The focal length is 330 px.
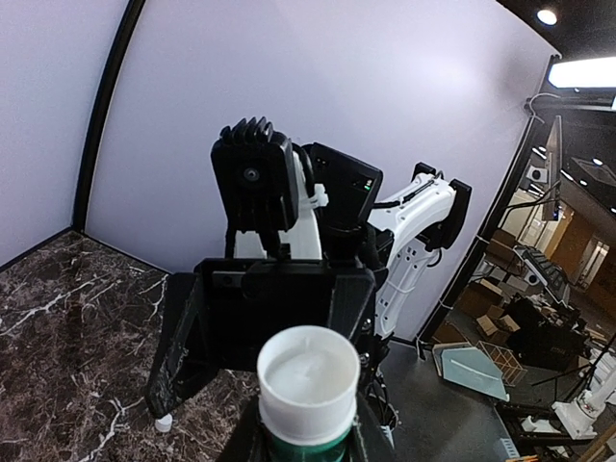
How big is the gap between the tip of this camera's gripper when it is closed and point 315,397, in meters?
0.04

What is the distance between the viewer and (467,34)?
0.61m

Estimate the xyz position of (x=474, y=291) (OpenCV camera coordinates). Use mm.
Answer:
(1893, 634, 3201)

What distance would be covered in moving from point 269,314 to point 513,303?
395.6cm

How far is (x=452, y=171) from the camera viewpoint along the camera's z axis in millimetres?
717

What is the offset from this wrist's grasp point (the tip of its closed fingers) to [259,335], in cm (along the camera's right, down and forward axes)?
(-2.6, 0.6, 9.3)

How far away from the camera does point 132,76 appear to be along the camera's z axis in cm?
67.1

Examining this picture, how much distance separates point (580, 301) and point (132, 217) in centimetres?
531.7

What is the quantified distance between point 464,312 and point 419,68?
3.31 metres

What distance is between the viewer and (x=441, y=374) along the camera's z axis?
768mm

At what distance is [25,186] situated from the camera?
52.3cm

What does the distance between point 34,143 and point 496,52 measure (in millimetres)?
1053

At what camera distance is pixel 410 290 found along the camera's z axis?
1.735 feet

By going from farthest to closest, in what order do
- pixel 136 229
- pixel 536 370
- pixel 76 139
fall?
pixel 536 370 → pixel 136 229 → pixel 76 139

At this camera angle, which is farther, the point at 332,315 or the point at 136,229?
the point at 136,229

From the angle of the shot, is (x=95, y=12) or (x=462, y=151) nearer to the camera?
(x=95, y=12)

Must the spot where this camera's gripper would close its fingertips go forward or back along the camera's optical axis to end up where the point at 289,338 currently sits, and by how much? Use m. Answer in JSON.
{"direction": "back", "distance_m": 0.022}

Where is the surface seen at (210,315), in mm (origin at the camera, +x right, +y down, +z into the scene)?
(-53, 49, 187)

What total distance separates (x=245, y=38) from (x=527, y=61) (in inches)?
27.15

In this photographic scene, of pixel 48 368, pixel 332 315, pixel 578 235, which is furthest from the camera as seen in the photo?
pixel 578 235

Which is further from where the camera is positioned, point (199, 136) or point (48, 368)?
point (199, 136)

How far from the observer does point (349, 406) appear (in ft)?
0.22

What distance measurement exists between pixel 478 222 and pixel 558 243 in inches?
201.13

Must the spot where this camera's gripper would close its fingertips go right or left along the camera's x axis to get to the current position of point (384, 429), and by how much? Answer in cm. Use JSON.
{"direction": "right", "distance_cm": 15.7}

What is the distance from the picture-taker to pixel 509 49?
608 millimetres

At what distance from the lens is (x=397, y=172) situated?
2.377 ft

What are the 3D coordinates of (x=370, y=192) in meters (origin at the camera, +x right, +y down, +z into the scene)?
(0.053, -0.030, 0.244)
